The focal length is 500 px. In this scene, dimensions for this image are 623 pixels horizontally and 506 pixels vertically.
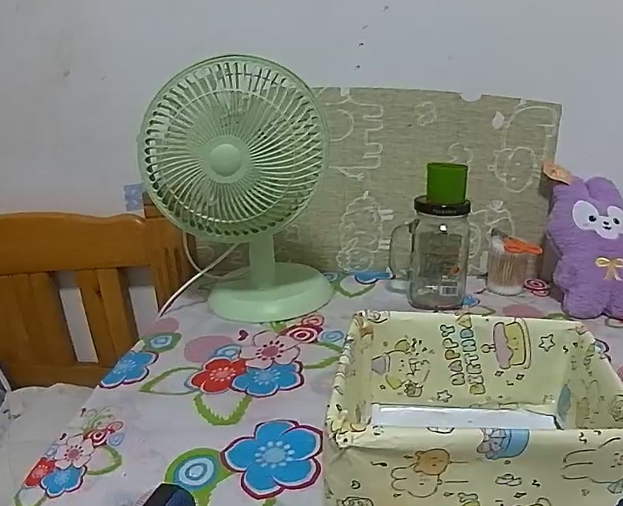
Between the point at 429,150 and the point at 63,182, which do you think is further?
the point at 63,182

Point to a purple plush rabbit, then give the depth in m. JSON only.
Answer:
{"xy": [596, 251], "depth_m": 0.590}

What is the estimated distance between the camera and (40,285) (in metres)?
0.844

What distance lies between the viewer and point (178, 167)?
0.536 m

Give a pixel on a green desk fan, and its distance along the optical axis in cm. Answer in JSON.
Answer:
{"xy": [237, 187], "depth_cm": 53.2}

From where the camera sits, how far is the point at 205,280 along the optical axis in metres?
0.770

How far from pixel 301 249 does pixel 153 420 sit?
412 mm

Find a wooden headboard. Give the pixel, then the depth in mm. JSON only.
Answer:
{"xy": [19, 284], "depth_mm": 850}

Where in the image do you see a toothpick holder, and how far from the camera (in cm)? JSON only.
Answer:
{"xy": [511, 267], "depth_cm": 65.9}

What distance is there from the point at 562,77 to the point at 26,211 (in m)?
0.933

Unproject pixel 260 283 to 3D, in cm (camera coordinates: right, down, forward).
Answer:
(-6.9, 4.0, 67.3)

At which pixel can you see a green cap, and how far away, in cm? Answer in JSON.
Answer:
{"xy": [447, 182], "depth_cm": 59.5}

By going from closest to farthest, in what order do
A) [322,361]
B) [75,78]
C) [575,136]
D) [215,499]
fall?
[215,499] < [322,361] < [575,136] < [75,78]

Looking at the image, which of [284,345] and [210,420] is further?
[284,345]

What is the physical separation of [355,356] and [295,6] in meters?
0.554

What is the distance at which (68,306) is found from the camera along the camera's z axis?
0.872 m

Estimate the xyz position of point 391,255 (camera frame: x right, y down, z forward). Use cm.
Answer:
(12.0, 0.4, 74.7)

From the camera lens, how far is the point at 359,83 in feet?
2.298

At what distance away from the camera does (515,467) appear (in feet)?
0.814

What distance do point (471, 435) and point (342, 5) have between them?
63.2 centimetres

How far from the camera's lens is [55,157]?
0.795 meters

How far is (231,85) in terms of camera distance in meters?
0.504

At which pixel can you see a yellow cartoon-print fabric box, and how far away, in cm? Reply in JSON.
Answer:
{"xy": [483, 457], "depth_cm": 24.7}
